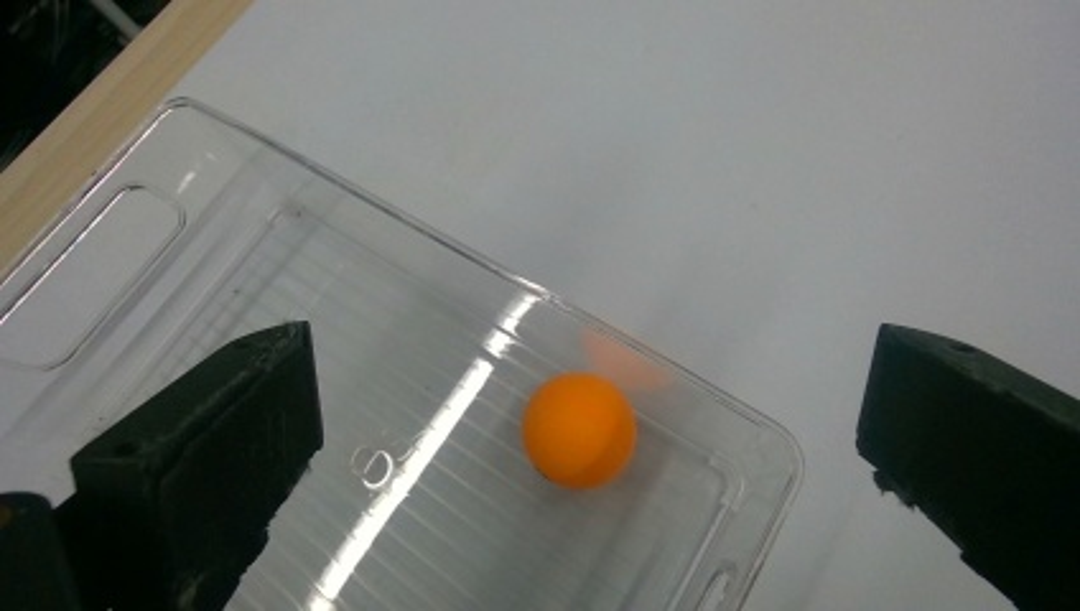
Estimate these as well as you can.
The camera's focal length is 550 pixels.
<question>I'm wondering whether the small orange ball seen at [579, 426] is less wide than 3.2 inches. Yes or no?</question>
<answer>yes</answer>
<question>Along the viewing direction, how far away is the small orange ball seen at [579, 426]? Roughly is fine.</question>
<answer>Approximately 7 inches.</answer>
